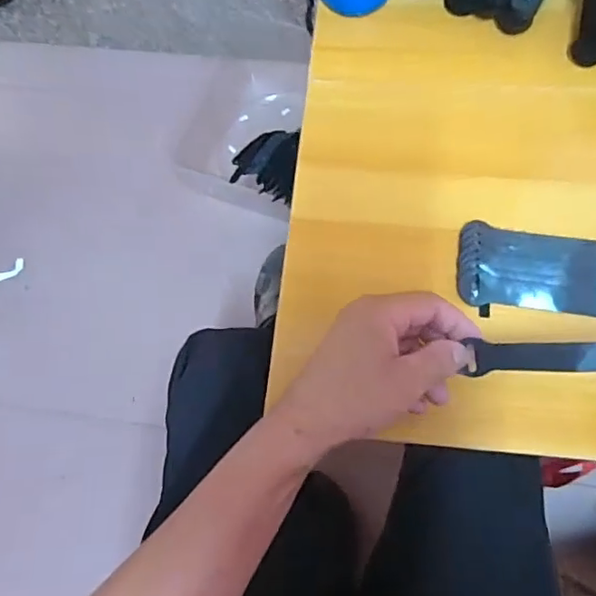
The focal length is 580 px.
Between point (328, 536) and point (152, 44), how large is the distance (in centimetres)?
102.3

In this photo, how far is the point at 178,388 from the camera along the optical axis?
60.3 cm

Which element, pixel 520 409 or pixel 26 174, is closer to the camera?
pixel 520 409

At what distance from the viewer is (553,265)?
0.43m

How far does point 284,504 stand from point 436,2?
17.41 inches

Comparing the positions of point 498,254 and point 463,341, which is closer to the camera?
point 463,341

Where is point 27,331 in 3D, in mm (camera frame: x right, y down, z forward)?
(-464, 57, 1042)

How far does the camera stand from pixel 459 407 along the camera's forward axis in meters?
0.41

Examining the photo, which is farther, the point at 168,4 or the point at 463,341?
the point at 168,4

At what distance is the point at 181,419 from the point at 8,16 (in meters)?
1.04

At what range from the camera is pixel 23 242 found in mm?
1086

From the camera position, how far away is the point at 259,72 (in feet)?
3.52

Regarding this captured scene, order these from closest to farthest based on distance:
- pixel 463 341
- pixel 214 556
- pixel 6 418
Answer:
pixel 214 556 → pixel 463 341 → pixel 6 418

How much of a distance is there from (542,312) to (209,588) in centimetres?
29.2

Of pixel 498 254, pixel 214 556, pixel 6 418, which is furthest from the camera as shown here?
pixel 6 418

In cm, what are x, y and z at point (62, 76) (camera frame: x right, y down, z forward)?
(-46.2, -44.0, 118.2)

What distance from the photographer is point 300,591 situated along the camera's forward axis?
0.52m

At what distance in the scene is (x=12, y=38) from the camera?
3.959 ft

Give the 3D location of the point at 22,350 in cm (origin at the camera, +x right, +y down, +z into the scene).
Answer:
(-46.8, 9.1, 103.1)

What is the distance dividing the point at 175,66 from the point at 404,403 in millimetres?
1049

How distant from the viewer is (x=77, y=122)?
3.835 feet

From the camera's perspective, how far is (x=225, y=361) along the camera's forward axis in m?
0.62

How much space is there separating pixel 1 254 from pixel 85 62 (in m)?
0.42
